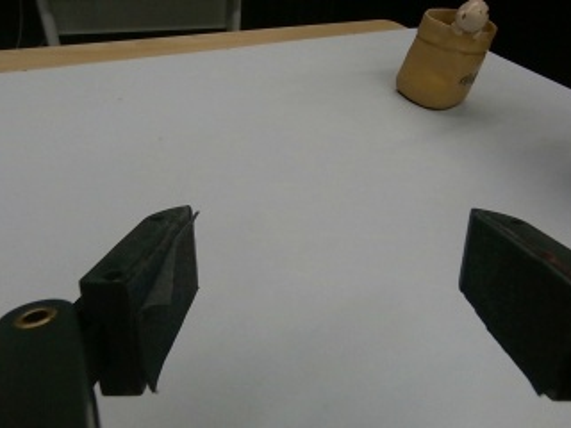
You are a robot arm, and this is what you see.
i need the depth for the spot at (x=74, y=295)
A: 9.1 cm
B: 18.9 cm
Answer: B
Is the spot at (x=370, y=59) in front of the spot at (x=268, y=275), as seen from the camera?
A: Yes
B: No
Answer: B
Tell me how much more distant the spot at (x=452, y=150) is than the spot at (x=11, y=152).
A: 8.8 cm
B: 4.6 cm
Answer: A
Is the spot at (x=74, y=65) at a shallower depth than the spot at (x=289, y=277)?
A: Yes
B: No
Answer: B
